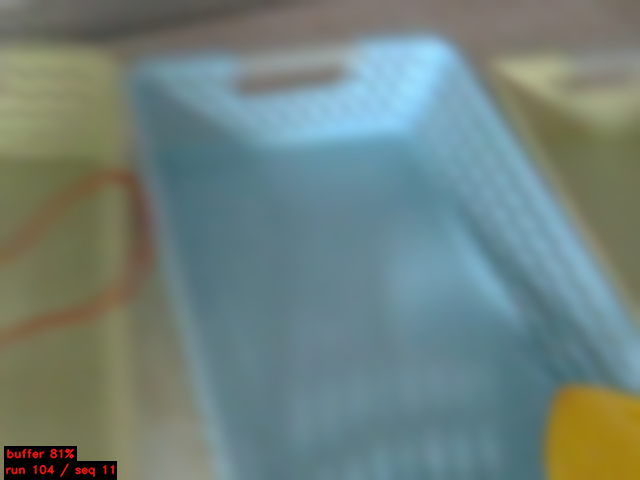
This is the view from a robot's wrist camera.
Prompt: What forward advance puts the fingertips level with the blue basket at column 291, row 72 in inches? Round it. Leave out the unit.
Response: 13

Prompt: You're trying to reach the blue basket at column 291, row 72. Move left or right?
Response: right

